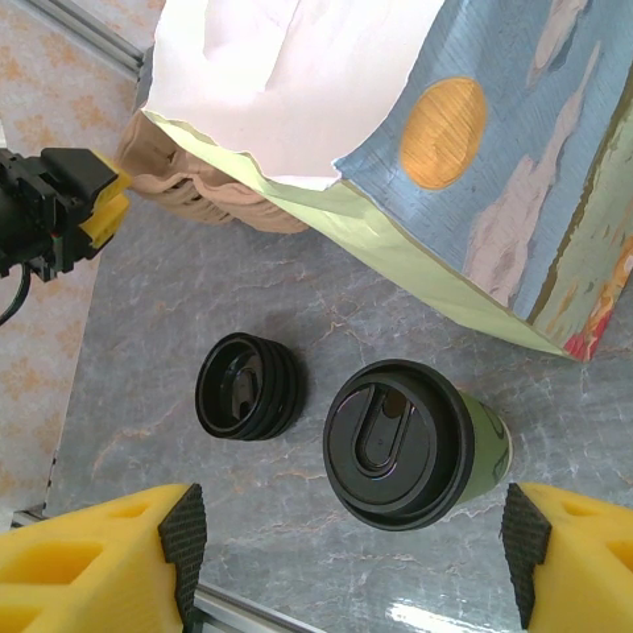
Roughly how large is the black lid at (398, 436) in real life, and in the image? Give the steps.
Physical size ≈ 8.6 cm
Opposite edges: (398, 361), (398, 529)
Apparent size = 529 - 361 = 168 px
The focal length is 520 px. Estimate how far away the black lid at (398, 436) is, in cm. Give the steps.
Depth = focal length × physical size / apparent size = 520 × 8.6 / 168 = 26.6 cm
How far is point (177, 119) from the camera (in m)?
0.175
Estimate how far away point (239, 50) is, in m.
0.191
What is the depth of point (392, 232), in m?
0.160
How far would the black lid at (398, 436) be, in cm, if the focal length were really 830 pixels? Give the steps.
Depth = focal length × physical size / apparent size = 830 × 8.6 / 168 = 42.5 cm
